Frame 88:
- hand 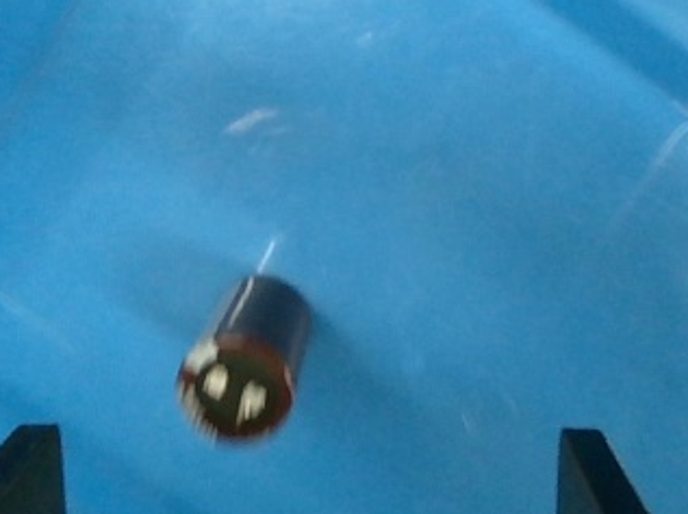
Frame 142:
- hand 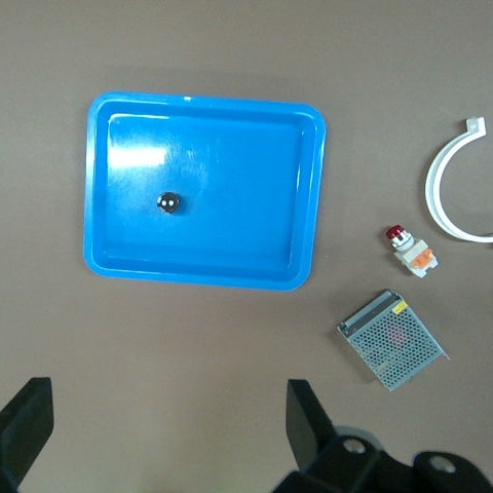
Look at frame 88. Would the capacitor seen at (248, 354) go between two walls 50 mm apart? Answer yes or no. Yes
